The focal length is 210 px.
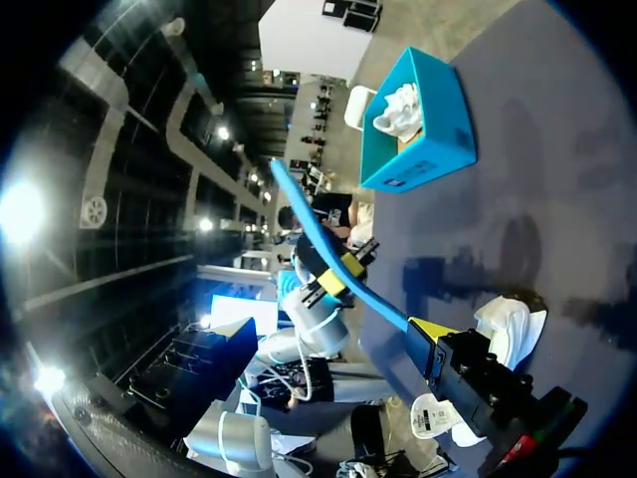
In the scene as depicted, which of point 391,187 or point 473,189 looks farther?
point 391,187

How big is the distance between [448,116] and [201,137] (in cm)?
699.4

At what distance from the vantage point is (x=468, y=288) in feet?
1.15

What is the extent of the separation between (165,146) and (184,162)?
0.98m

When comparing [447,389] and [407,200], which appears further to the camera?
[407,200]

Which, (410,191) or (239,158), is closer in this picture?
(410,191)

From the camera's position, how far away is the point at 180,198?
473.9 cm

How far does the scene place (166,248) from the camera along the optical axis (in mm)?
4408

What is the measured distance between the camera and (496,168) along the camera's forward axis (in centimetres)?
28.3

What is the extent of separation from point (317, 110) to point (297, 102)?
0.79 metres

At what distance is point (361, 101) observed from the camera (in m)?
1.53

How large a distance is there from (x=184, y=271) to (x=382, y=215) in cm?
649.2

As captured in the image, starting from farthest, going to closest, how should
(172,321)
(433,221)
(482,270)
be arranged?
(172,321)
(433,221)
(482,270)

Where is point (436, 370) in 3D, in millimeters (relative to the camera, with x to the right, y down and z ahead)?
(46, 56, 73)

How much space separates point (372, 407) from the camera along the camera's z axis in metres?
1.95

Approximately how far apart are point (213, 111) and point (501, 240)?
303.26 inches

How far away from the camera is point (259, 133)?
265.00 inches

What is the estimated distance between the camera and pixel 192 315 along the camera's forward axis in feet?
17.95

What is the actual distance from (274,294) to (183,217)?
3.60 meters

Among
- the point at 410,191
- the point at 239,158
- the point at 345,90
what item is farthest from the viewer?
the point at 239,158

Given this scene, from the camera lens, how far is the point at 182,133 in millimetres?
4032

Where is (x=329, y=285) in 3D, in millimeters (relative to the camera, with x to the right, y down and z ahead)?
(-3, 44, 226)

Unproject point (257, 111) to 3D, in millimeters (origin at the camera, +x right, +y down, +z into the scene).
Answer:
(-2790, -4977, 6282)
